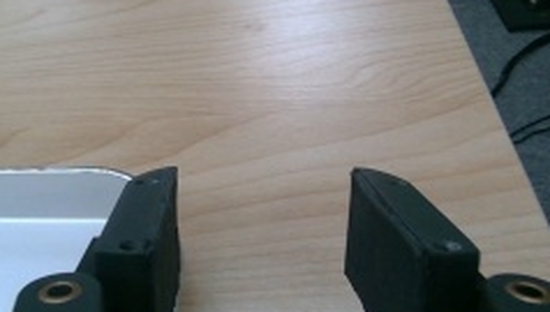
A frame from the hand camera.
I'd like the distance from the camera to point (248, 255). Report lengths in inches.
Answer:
6.6
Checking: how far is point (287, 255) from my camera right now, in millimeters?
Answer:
168
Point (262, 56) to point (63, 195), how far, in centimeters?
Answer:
11.6
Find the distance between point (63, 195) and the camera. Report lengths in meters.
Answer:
0.163
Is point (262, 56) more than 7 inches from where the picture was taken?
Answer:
Yes
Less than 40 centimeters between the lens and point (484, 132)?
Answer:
Yes
